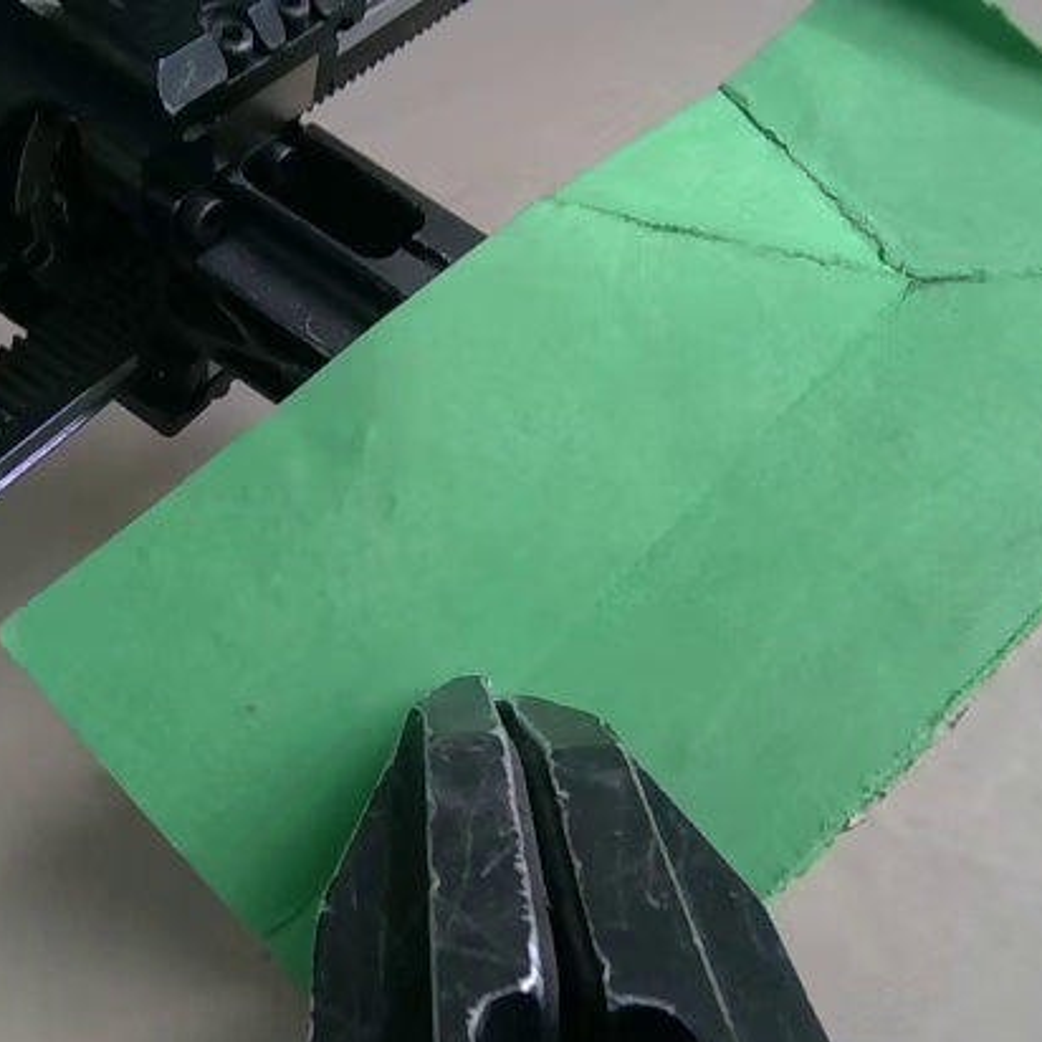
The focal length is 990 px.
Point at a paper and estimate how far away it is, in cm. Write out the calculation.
Location: (744, 448)
Opposite edges: (482, 249), (899, 771)
Size in the image = √((899 - 482)² + (771 - 249)²) = 668 px
Real size ≈ 7.7 cm
Distance = focal length × real size / size in the image = 990 × 7.7 / 668 = 11.4 cm
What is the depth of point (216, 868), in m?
0.101
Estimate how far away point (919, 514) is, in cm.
10.6
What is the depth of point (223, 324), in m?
0.123
